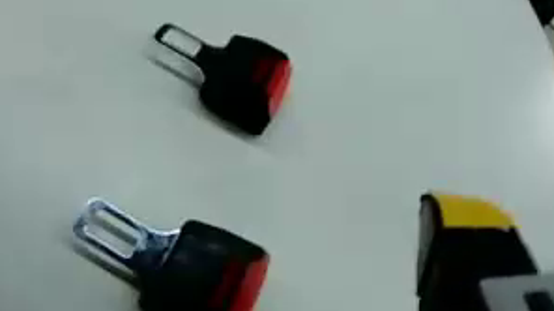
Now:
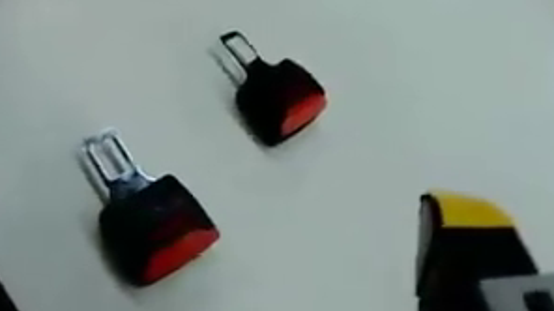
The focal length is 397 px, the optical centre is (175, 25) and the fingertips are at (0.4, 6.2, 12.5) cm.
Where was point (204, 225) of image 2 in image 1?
[256, 255]
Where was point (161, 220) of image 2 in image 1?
[213, 276]
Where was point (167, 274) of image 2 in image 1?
out of view
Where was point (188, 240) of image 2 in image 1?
[247, 281]
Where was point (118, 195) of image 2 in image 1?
[147, 269]
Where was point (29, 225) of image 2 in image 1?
out of view
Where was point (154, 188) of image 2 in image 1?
[181, 243]
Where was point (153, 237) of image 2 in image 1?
[216, 300]
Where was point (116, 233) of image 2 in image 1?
out of view
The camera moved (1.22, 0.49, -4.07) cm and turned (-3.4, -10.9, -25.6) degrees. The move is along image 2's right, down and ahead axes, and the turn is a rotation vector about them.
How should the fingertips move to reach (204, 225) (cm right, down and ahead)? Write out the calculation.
Match in image 1: (256, 255)
Lens distortion: too large to triangulate
Depth by eye ~ 18.0 cm
Right of the camera ~ 1.5 cm
Down from the camera ~ 10.0 cm
Offset = (right, down, depth) - fingertips = (1.5, 10.0, 18.0) - (0.4, 6.2, 12.5) = (1.1, 3.8, 5.5) cm
Between the fingers? no
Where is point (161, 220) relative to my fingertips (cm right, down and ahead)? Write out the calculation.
Match in image 1: (213, 276)
Lens distortion: too large to triangulate
Depth by eye ~ 17.6 cm
Right of the camera ~ -0.7 cm
Down from the camera ~ 9.5 cm
Offset = (right, down, depth) - fingertips = (-0.7, 9.5, 17.6) - (0.4, 6.2, 12.5) = (-1.1, 3.3, 5.1) cm
Between the fingers? no
